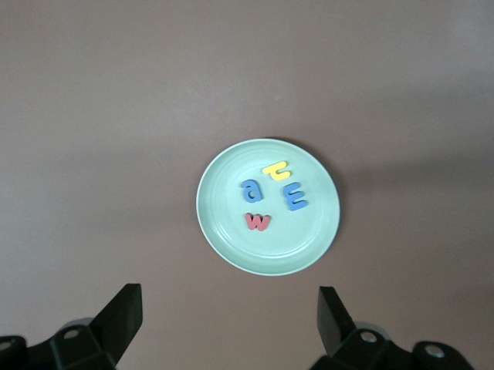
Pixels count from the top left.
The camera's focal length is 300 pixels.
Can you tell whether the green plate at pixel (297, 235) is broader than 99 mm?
Yes.

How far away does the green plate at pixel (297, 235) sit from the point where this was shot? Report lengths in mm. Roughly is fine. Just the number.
431

